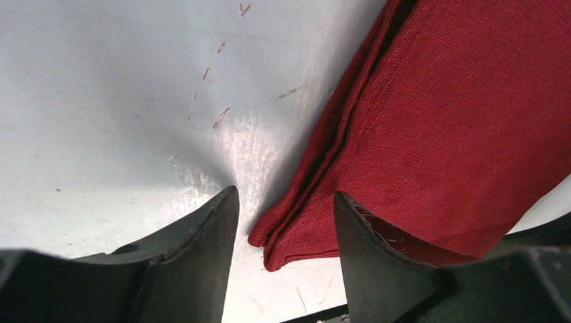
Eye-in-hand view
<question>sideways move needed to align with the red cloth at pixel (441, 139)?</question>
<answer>The lateral shift required before the jaws line up with the red cloth at pixel (441, 139) is 9.4 cm right.</answer>
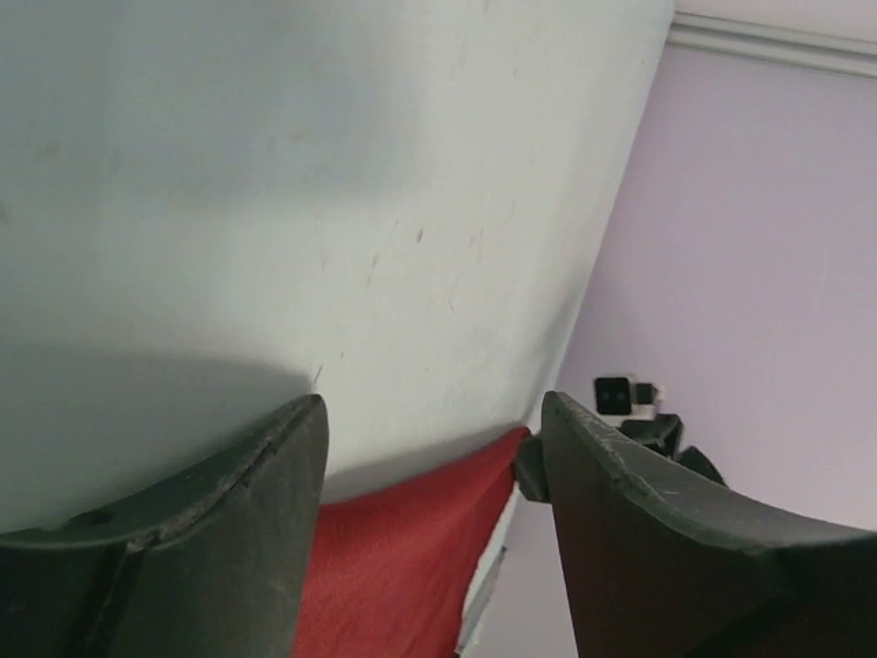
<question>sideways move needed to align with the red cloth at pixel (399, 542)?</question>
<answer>The lateral shift required before the jaws line up with the red cloth at pixel (399, 542) is 1.2 cm left.</answer>
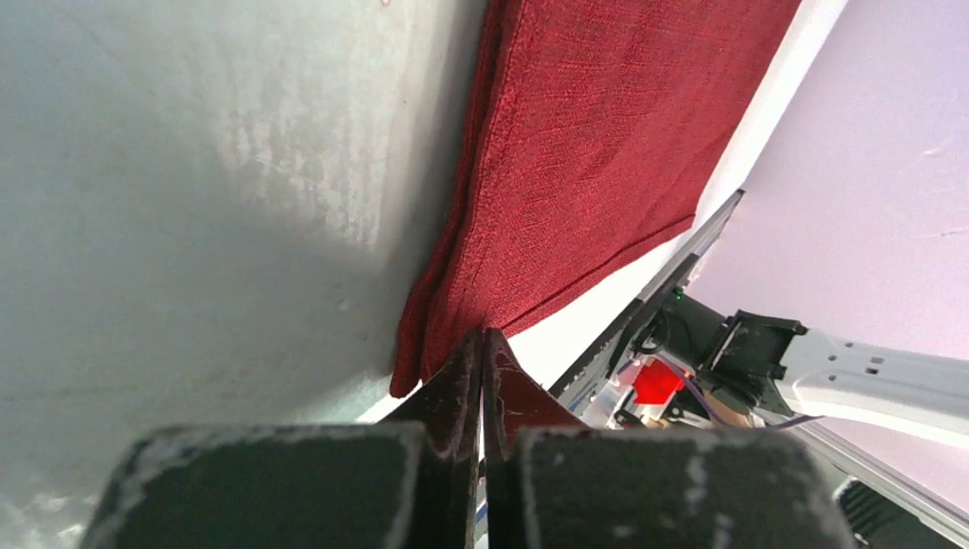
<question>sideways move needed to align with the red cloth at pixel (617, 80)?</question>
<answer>The lateral shift required before the jaws line up with the red cloth at pixel (617, 80) is 3.8 cm right.</answer>
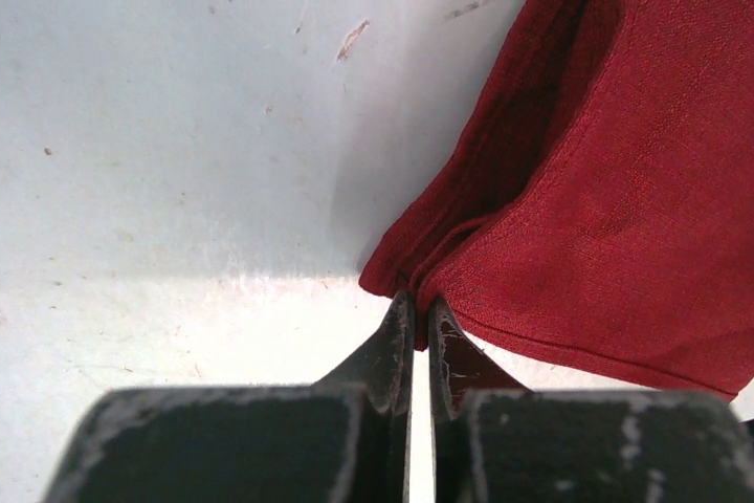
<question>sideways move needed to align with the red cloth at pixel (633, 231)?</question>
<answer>The lateral shift required before the jaws line up with the red cloth at pixel (633, 231) is 7.9 cm right.</answer>
